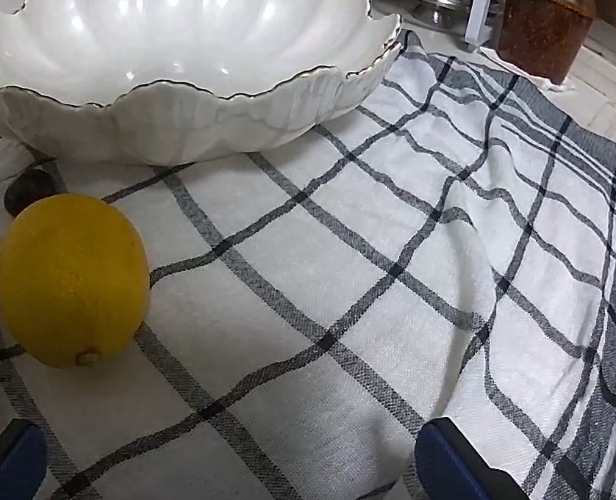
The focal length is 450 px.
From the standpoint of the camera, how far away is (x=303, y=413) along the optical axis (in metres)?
0.151

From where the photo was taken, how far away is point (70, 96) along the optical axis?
0.270 m

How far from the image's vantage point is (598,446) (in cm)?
14.9

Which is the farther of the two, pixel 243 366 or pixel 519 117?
pixel 519 117

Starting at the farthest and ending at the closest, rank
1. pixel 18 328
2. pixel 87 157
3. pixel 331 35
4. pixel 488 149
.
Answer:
pixel 331 35 → pixel 488 149 → pixel 87 157 → pixel 18 328

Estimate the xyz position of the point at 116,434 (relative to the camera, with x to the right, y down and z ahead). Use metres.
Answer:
(-0.062, 0.061, 0.132)

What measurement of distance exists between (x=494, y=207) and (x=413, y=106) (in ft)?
0.375

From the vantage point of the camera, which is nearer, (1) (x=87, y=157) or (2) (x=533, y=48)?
(1) (x=87, y=157)

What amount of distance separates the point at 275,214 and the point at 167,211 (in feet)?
0.170

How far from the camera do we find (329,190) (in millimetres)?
237

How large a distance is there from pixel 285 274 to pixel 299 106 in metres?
0.073

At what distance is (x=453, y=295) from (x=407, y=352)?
0.137 ft

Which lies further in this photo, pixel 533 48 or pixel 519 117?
pixel 533 48

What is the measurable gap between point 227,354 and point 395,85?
26.7cm

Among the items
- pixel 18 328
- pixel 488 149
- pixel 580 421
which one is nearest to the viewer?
pixel 18 328

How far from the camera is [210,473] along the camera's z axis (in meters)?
0.131

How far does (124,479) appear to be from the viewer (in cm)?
12.2

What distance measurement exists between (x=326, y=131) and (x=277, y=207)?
0.081 m

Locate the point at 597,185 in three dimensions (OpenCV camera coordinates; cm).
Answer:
(22.5, -5.3, 29.5)

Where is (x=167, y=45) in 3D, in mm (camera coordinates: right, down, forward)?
(-110, -173, 338)

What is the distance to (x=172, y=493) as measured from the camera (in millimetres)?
124

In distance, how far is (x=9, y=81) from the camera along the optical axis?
0.241m

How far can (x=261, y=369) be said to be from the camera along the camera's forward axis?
0.522ft
